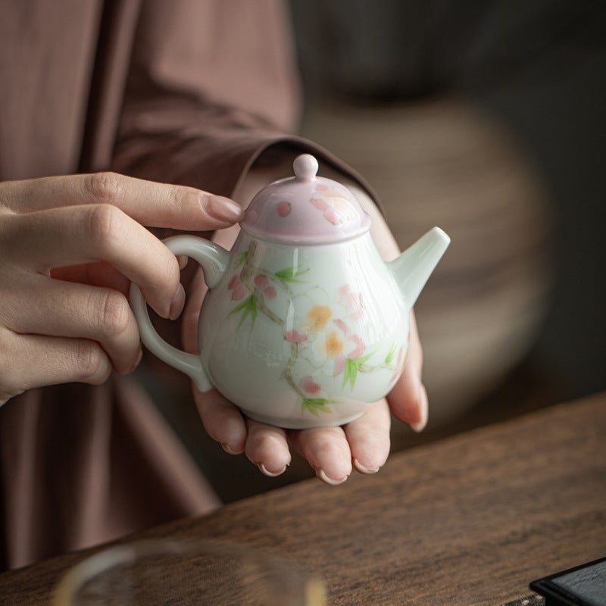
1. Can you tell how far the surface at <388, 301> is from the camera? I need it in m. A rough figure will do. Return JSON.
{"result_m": 0.40}
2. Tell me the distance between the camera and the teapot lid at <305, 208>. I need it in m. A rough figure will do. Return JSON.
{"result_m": 0.38}
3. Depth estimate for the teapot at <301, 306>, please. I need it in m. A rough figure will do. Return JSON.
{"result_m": 0.38}
